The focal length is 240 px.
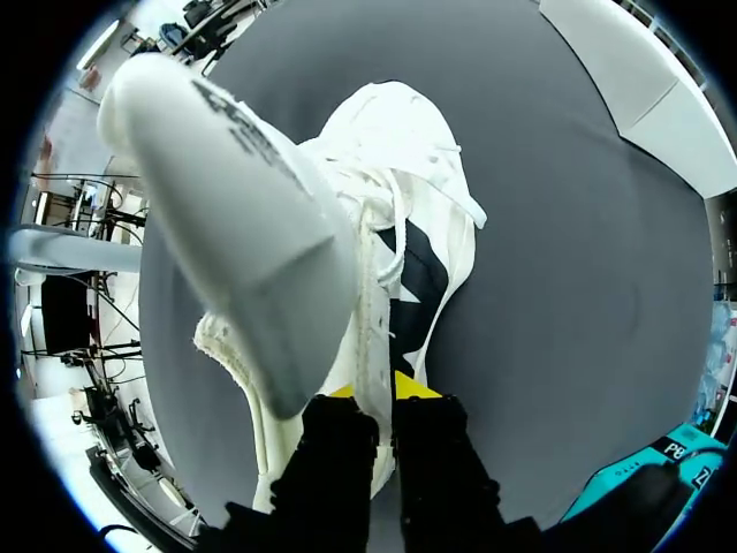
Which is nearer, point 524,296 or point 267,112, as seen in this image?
point 524,296

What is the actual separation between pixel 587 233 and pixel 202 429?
48.5 centimetres

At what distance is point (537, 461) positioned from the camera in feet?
0.486

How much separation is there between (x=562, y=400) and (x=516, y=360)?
0.068m

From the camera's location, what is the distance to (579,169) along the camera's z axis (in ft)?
0.496

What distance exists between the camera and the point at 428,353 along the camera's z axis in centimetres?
17.0

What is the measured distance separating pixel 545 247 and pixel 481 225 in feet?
0.186

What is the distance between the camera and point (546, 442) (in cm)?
14.8

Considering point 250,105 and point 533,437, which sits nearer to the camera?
point 533,437

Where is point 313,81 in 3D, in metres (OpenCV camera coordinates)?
(-0.083, -0.233, 0.197)

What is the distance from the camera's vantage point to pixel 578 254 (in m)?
0.152

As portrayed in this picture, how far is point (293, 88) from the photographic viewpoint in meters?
0.201

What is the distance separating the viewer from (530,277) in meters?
0.159

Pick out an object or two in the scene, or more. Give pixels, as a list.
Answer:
- shoe (425, 232)

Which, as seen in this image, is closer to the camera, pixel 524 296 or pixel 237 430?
pixel 524 296

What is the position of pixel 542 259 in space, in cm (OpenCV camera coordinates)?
(12.1, -1.8, 15.8)

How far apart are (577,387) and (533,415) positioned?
0.048m

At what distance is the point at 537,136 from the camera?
0.521ft
